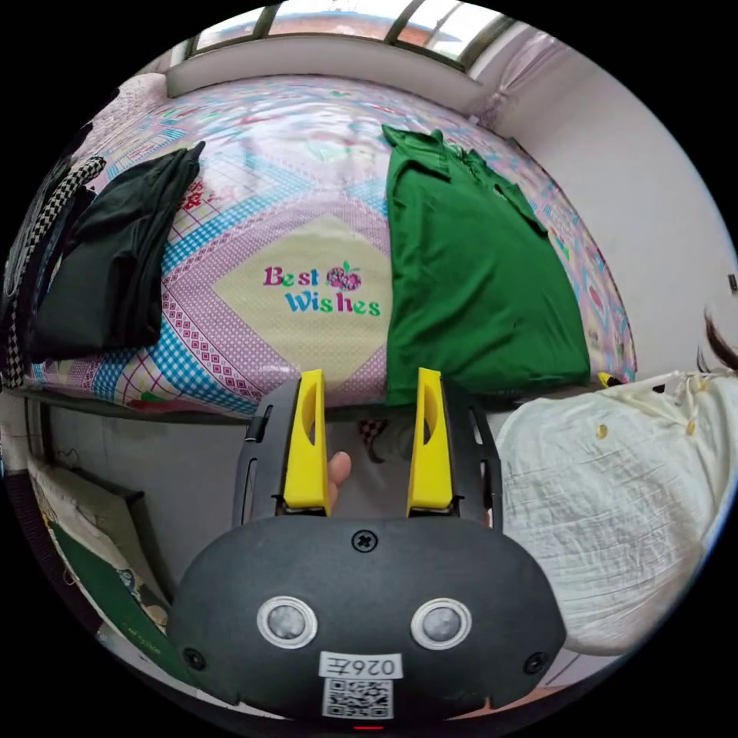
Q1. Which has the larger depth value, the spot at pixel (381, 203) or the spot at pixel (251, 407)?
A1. The spot at pixel (381, 203)

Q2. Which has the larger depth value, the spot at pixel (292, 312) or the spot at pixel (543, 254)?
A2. The spot at pixel (543, 254)

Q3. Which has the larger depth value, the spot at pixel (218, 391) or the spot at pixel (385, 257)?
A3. The spot at pixel (385, 257)

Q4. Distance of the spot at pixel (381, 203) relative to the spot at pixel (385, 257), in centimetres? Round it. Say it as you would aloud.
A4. Twelve centimetres

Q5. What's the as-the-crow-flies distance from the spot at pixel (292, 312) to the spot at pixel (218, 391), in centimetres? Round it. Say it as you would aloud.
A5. Eleven centimetres

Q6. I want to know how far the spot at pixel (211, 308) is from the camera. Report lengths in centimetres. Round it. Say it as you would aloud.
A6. Eighteen centimetres

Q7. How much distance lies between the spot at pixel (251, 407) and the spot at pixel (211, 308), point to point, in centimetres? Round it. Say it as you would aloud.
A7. Eleven centimetres

